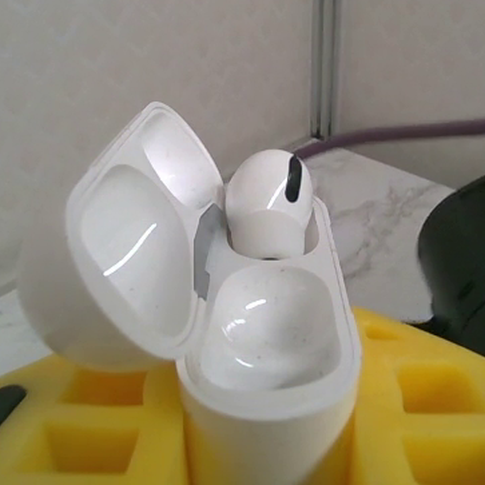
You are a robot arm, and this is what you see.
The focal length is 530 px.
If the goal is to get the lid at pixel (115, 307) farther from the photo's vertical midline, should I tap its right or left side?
Right.
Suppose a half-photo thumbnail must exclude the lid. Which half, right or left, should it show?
Right.
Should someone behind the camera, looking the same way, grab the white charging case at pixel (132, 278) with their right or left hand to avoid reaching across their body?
Left.
